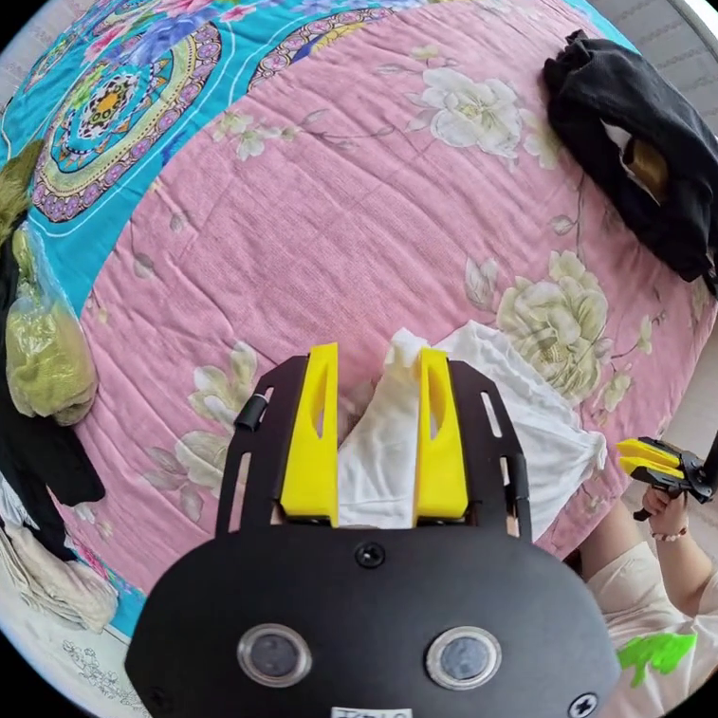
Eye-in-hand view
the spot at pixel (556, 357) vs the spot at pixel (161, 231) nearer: The spot at pixel (161, 231)
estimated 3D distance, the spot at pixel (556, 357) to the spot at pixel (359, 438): 24 centimeters
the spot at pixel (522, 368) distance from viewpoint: 26 centimeters
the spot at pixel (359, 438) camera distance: 25 centimeters
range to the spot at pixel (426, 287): 23 centimeters
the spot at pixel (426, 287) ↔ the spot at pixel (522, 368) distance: 14 centimeters
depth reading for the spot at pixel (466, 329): 24 centimeters
